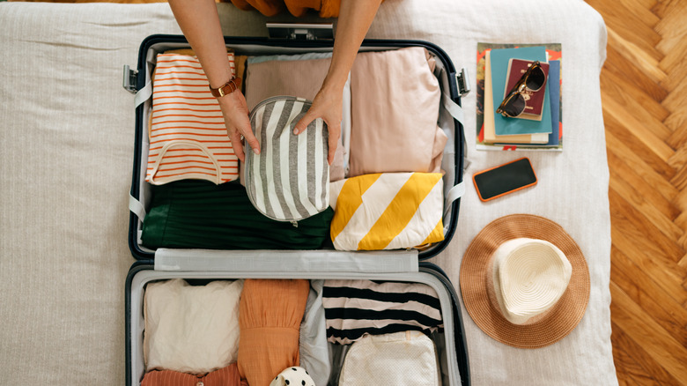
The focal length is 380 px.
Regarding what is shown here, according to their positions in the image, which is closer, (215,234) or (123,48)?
(215,234)

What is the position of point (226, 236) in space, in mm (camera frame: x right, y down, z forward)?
(-313, 117, 1007)

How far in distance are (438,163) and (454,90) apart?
0.20 metres

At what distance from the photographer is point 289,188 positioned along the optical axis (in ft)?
2.96

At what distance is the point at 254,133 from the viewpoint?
918mm

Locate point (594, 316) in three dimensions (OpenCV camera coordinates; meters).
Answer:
(0.74, 0.36, 1.10)

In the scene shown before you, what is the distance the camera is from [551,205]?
115 cm

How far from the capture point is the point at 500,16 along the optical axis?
1204mm

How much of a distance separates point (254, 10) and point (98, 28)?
497 mm

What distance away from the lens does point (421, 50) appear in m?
1.04

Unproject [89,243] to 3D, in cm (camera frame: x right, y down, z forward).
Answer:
(-77, 15, 114)

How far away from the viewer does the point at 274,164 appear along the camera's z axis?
2.94 ft

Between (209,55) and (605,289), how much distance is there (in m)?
1.24

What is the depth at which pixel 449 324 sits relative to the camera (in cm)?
102

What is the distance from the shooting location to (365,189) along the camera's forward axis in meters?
0.99

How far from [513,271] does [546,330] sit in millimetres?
214

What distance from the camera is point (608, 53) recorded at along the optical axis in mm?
1469

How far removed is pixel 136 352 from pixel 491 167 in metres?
1.16

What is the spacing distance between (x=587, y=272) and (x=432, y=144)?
2.00 ft
